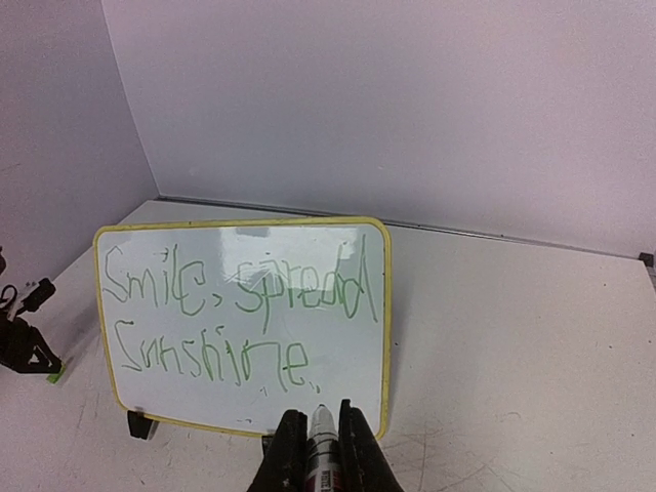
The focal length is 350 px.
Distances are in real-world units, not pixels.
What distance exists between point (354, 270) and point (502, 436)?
0.233 meters

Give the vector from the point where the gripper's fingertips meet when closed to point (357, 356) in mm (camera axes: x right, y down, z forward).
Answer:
(28, 42, 194)

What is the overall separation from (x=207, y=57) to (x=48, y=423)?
0.666 meters

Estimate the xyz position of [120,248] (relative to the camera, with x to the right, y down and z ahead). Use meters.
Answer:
(-0.203, 0.002, 0.318)

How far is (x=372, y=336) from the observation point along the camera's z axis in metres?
0.285

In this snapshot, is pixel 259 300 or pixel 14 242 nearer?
pixel 259 300

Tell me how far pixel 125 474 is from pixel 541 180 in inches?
27.42

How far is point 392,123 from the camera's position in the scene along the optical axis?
53.6 centimetres

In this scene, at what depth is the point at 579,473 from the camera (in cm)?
23.2

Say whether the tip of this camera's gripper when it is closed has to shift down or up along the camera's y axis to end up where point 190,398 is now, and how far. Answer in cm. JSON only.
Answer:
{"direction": "down", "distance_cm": 10.3}

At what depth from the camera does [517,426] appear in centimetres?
29.2

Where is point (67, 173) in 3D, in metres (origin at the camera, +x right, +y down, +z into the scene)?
(-0.553, -0.158, 0.623)

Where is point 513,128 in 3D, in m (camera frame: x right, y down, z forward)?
(0.286, -0.175, 0.455)

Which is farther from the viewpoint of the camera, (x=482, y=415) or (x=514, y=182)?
(x=514, y=182)

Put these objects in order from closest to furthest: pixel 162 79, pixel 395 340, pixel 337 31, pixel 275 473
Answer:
1. pixel 275 473
2. pixel 395 340
3. pixel 337 31
4. pixel 162 79

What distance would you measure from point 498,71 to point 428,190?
0.770 feet

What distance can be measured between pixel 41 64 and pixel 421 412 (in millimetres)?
883

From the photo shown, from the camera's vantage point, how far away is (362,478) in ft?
0.204

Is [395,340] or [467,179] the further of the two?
[467,179]

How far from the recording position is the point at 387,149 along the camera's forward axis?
0.569 meters

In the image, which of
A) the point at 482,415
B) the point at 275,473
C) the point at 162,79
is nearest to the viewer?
the point at 275,473

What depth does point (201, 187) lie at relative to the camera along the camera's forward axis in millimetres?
810

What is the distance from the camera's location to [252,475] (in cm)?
29.8

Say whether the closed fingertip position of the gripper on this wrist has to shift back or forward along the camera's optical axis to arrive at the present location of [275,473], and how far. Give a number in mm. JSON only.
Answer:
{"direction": "back", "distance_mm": 31}

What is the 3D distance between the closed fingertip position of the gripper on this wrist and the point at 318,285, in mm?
196

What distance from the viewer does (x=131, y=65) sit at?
65.8 cm

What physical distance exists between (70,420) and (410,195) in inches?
25.17
